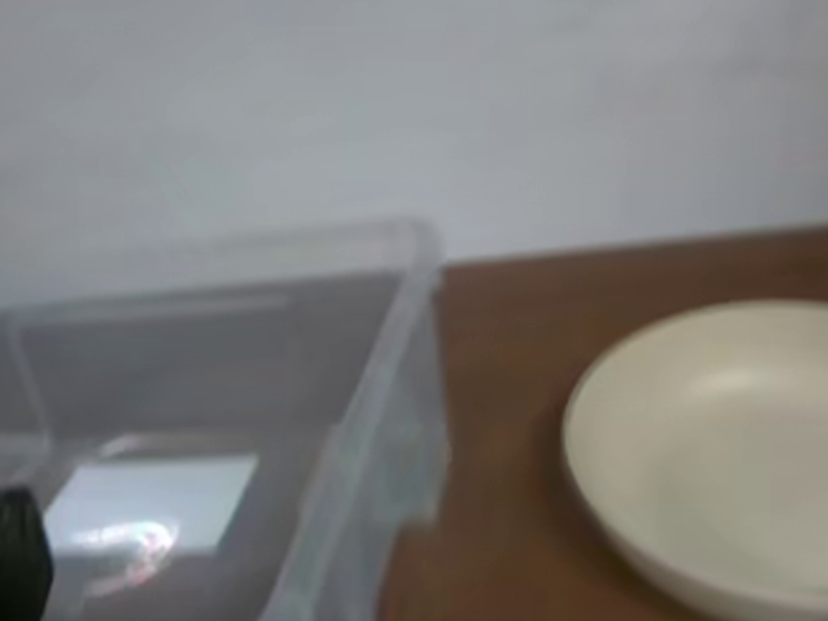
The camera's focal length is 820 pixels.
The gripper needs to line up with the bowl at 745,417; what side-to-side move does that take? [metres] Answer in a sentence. In the left-right direction, the bowl at 745,417 is displaced from the claw by 0.167 m right.
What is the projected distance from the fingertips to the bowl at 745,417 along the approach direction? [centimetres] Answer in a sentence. Looking down the gripper's axis, the fingertips are behind the bowl at 745,417 by 29.7 cm.
